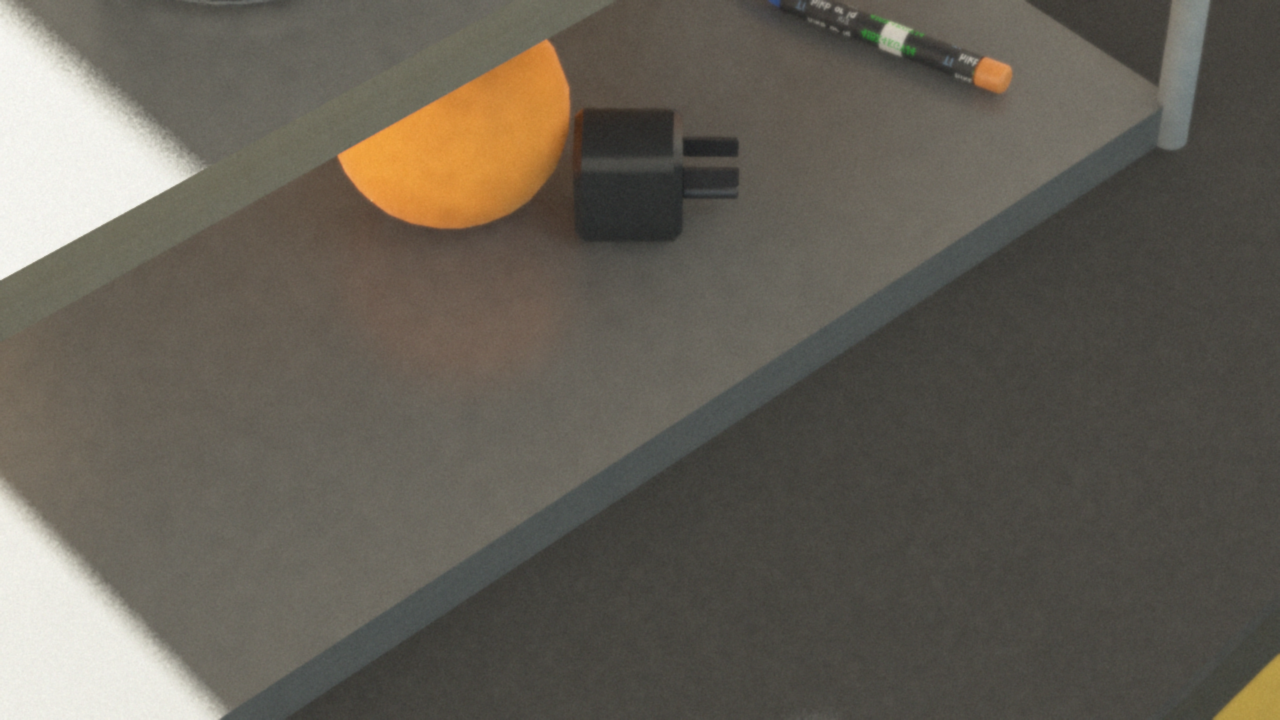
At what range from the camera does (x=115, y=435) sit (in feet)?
2.582

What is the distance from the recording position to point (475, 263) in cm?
83.2

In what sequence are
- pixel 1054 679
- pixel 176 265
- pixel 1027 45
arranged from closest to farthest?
pixel 1054 679 < pixel 176 265 < pixel 1027 45

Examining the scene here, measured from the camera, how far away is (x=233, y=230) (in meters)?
0.843

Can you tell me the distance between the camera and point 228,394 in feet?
2.616

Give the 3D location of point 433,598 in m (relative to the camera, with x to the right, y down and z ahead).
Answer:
(-0.053, 0.062, 0.756)

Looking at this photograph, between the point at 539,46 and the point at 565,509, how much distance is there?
0.134 m

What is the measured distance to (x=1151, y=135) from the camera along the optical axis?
2.892 ft

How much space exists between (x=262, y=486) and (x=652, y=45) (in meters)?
0.208

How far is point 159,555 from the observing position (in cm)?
75.8

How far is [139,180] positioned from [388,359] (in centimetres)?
20.7

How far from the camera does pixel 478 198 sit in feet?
2.660

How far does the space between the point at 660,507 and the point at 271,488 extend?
0.104 metres

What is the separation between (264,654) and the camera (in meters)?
0.735

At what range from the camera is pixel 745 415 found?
811mm

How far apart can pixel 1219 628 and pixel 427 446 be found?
213mm

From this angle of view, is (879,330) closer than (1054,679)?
No

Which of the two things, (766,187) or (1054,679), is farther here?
(766,187)

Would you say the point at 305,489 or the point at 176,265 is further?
the point at 176,265

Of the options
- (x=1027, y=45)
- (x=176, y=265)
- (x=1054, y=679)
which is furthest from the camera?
(x=1027, y=45)

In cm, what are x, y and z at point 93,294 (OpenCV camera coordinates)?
(-15.4, -1.8, 82.5)

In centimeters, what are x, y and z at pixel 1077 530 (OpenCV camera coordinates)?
(11.7, 4.5, 78.1)

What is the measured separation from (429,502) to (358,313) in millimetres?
74
